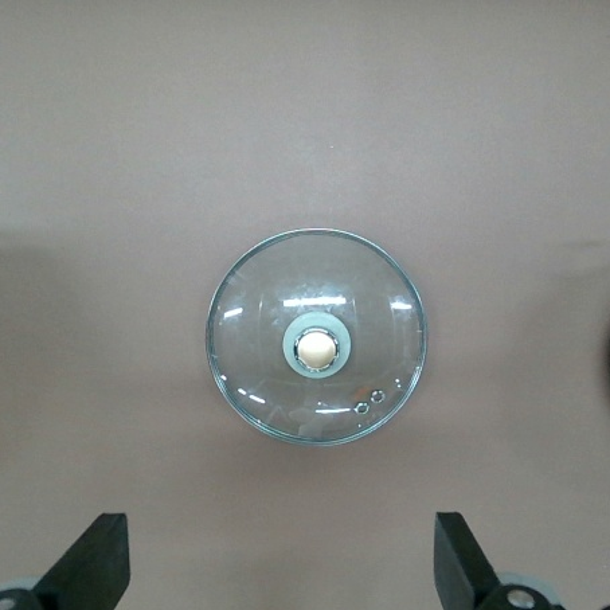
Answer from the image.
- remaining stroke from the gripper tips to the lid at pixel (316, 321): 37.4cm.
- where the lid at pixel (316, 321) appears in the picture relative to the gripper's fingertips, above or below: Above.
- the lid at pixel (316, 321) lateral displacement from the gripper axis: Right 1.0cm.
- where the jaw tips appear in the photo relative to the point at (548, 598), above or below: Above.
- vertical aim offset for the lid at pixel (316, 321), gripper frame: Up 3.6cm.
